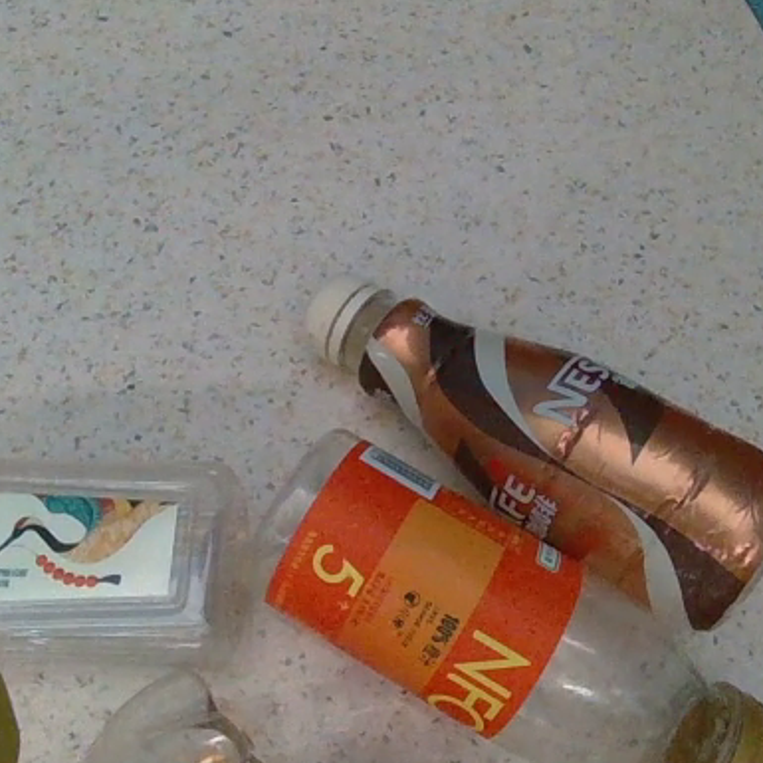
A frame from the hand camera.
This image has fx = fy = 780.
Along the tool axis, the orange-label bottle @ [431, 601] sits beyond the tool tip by 0.096 m.
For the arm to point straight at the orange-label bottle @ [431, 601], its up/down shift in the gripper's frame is 0.062 m down.
